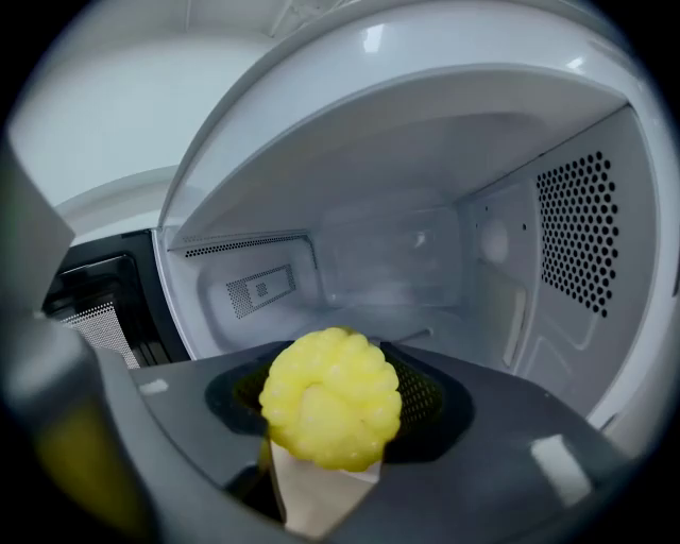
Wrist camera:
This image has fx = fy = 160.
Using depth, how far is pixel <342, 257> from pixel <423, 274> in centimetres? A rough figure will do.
around 16 cm
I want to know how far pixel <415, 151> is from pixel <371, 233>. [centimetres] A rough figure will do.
around 20 cm
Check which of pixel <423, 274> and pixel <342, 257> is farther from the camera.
pixel <342, 257>
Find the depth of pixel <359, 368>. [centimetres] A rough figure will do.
around 7 cm
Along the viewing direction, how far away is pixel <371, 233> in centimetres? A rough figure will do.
around 30 cm
